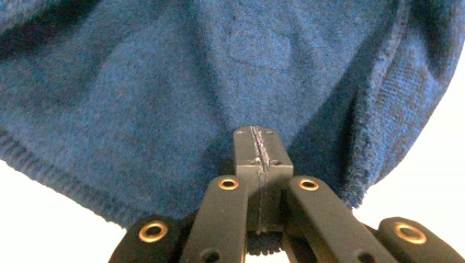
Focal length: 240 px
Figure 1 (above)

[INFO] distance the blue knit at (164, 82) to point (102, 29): 4 cm
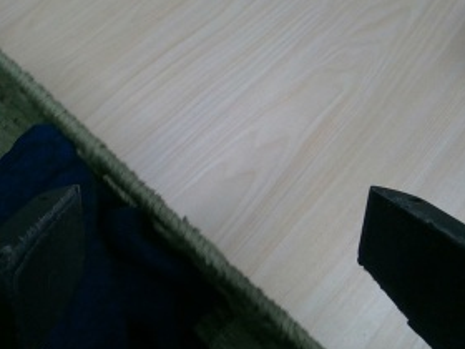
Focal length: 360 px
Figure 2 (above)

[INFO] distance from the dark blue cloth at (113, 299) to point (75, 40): 28 cm
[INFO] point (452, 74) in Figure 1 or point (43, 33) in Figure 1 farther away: Point (452, 74) in Figure 1
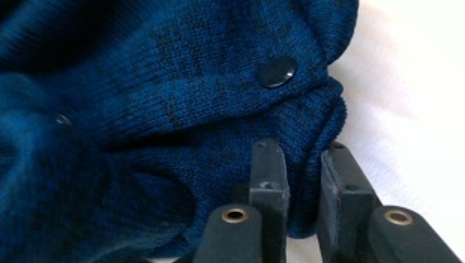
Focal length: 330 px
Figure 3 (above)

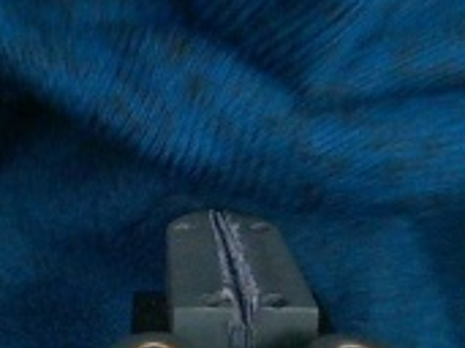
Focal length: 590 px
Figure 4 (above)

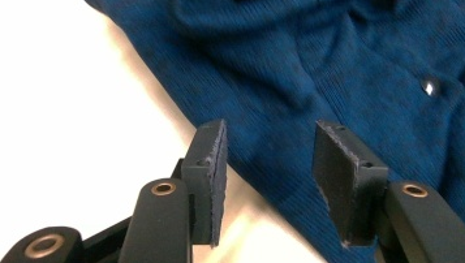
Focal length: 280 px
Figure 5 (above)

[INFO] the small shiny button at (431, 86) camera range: 16 cm
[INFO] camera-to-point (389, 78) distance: 16 cm
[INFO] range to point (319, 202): 13 cm
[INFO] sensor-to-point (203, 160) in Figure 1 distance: 12 cm
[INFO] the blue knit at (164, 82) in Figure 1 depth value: 12 cm
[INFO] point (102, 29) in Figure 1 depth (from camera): 11 cm
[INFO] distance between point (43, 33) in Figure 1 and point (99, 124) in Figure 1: 5 cm
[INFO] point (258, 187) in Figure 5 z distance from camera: 14 cm
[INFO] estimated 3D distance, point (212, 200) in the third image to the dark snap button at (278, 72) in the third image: 4 cm
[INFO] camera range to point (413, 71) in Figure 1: 13 cm
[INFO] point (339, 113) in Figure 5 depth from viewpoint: 14 cm
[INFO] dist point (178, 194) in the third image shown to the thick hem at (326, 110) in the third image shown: 5 cm
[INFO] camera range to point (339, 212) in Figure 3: 7 cm
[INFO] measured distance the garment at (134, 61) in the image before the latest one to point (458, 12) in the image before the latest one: 7 cm
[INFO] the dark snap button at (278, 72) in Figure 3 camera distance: 9 cm
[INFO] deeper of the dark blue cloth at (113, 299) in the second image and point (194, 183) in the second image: Point (194, 183) in the second image
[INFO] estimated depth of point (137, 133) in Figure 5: 15 cm
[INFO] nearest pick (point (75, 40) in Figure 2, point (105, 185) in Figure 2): Point (105, 185) in Figure 2
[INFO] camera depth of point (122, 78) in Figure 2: 31 cm
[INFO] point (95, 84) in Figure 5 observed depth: 15 cm
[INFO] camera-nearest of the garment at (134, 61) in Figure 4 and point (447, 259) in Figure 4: The garment at (134, 61) in Figure 4
